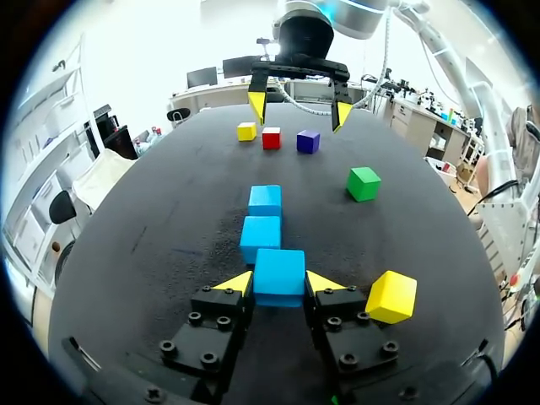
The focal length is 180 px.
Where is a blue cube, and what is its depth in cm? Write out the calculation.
Location: (278, 272)
Edges: (253, 276), (304, 279)
Size in pixels = sqrt((304 - 253)^2 + (279 - 276)^2) = 51 px
Physical size: about 2.9 cm
Depth = focal length * physical size / size in pixels = 180 * 2.9 / 51 = 10.2 cm
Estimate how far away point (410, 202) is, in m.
0.20
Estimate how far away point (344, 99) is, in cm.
18.2
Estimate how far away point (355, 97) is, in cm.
226.4
